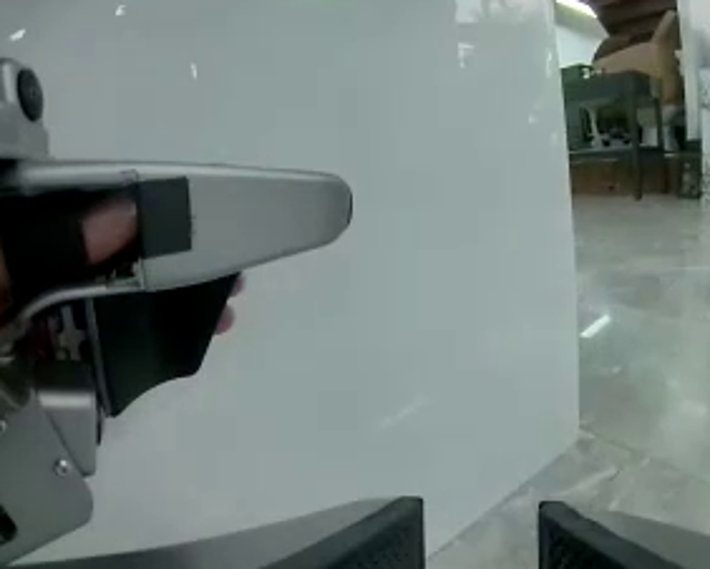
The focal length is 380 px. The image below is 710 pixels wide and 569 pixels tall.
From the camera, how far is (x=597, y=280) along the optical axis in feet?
2.875

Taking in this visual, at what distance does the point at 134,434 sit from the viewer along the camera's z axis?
0.683 ft

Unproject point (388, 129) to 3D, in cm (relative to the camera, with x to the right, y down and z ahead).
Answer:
(1.8, -9.9, 24.0)

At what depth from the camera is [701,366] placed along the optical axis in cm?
41.9

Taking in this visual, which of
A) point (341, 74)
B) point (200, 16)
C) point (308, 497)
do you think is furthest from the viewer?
point (308, 497)

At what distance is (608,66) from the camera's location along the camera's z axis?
7.532ft

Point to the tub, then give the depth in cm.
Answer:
[305, 142], 22.3 cm

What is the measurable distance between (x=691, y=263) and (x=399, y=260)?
3.572 feet

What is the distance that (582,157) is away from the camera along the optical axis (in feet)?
8.369

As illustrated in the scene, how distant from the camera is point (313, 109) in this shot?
22.2cm

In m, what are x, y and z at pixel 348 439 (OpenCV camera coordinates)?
(-0.008, 0.108, 0.260)

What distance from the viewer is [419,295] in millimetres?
266

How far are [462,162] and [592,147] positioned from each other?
120.99 inches

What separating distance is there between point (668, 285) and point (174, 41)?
1.014 metres

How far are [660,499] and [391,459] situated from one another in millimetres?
286

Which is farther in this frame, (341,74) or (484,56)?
(484,56)

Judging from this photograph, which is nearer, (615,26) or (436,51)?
(436,51)

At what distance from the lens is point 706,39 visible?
73.78 inches
